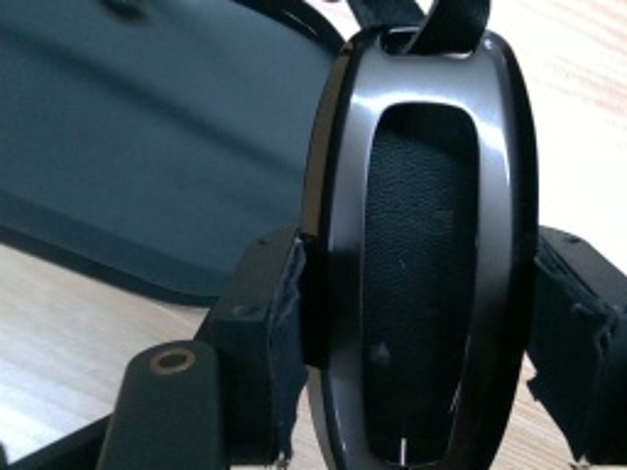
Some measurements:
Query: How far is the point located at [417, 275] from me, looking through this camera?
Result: From the viewpoint of this photo, the point located at [417, 275] is 8.9 centimeters away.
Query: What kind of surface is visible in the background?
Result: It is a pale surface with a wood-grain look.
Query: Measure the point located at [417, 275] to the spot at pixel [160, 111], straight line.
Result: The actual distance between the point located at [417, 275] and the spot at pixel [160, 111] is close to 21.6 centimeters.
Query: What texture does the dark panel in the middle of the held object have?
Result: It has a fine, pebbled texture like leather.
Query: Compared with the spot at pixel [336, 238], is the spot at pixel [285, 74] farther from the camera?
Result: Yes.
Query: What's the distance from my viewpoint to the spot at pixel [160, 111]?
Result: From the lens, the spot at pixel [160, 111] is about 27.2 centimeters away.
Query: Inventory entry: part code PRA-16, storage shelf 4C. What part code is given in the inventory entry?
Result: PRA-16
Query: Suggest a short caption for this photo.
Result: Gripper holding a glossy dark oval object
